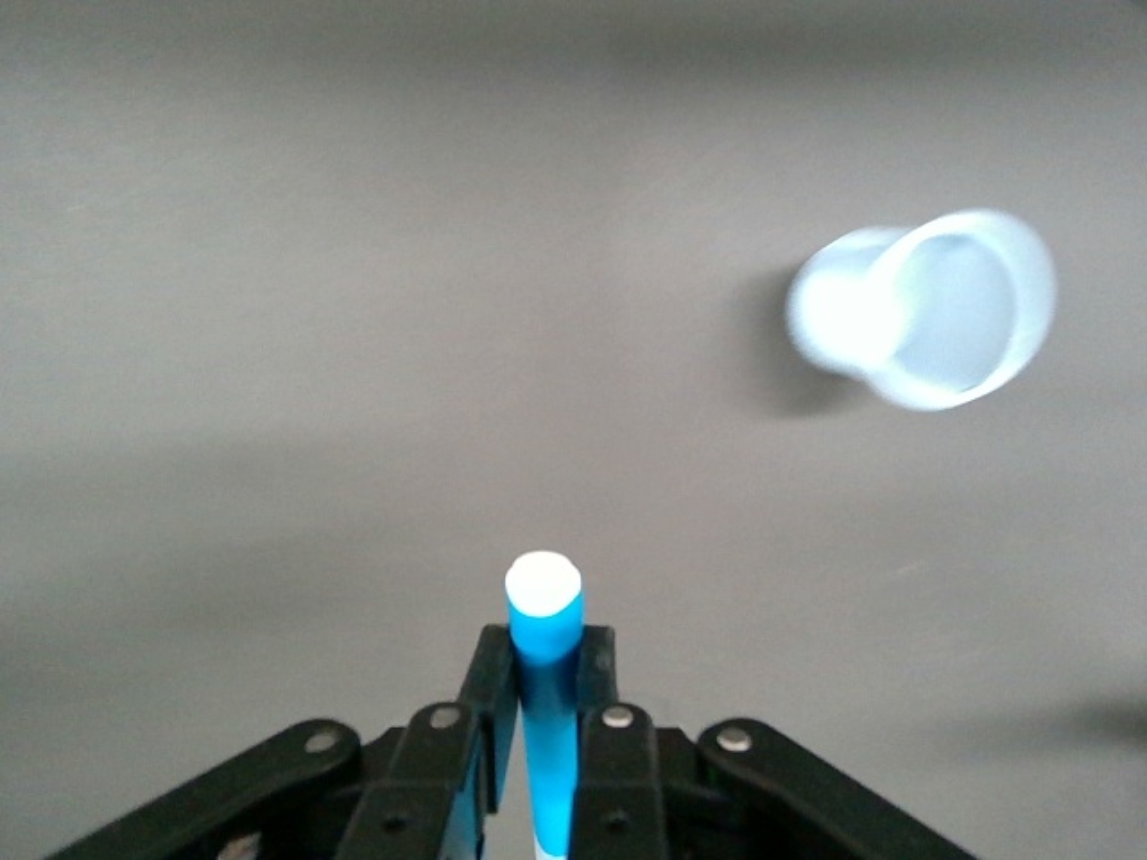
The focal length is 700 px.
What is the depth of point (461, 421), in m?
0.408
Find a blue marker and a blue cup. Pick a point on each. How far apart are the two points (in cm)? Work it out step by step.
Blue marker: at (543, 690), depth ≈ 15.3 cm
Blue cup: at (932, 314), depth ≈ 39.5 cm
Offset in the image plane ≈ 24.5 cm
Depth offset = 39.5 − 15.3 = 24.2 cm
Distance = √(offset in the image plane² + depth offset²) = √(24.5² + 24.2²) = 34.4 cm
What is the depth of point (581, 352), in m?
0.407
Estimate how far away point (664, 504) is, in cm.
43.3
